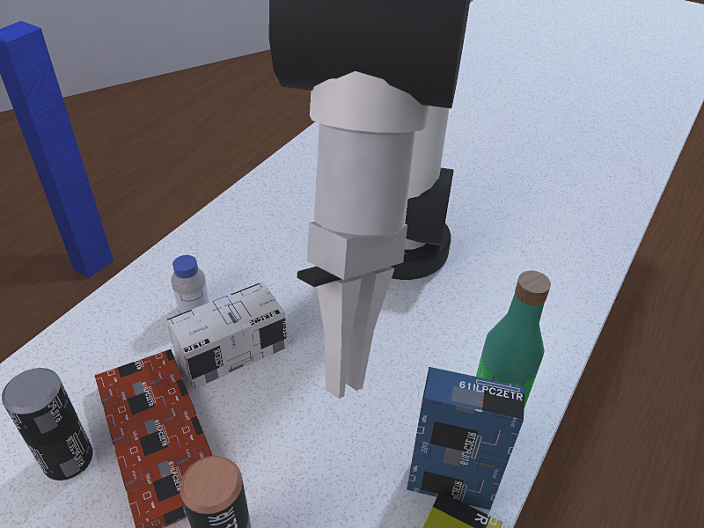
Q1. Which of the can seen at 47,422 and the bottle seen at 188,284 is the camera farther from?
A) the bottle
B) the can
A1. A

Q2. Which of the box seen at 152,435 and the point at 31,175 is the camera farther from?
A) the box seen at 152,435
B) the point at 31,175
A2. B

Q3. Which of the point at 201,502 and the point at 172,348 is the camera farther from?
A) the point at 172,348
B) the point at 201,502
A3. A

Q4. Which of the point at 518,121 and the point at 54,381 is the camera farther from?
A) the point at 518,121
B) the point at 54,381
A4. A

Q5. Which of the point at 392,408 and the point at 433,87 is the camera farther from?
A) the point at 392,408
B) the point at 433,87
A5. A

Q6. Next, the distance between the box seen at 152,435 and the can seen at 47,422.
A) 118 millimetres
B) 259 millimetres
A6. A

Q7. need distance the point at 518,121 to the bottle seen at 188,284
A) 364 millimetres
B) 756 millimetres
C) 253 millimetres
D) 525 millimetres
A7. B

